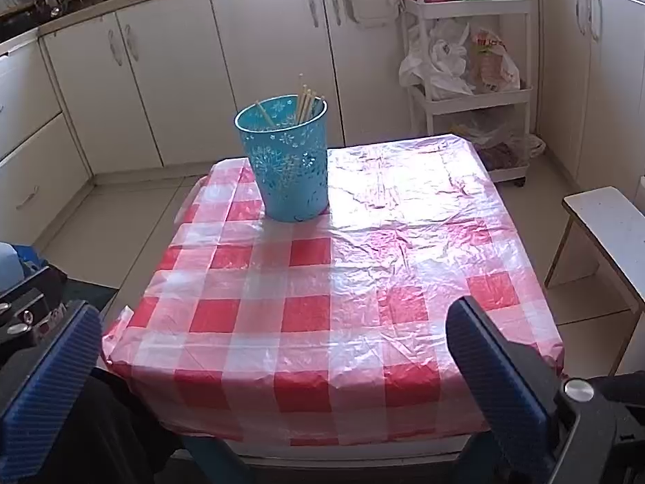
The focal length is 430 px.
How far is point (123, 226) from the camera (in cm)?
153.7
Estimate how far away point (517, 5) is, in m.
0.962
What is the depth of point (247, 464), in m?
0.696
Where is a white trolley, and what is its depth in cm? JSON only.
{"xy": [465, 70], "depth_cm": 116.7}
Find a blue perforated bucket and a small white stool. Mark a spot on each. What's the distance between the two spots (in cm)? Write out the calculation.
Blue perforated bucket: at (289, 158), depth ≈ 57.7 cm
Small white stool: at (630, 249), depth ≈ 60.3 cm
Difference across the image ≈ 69.3 cm
Depth difference = 60.3 - 57.7 = 2.6 cm
Total distance = sqrt(difference across the image^2 + depth difference^2) = sqrt(69.3^2 + 2.6^2) = 69.3 cm
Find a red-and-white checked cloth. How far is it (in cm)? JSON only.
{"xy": [341, 277], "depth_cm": 52.1}
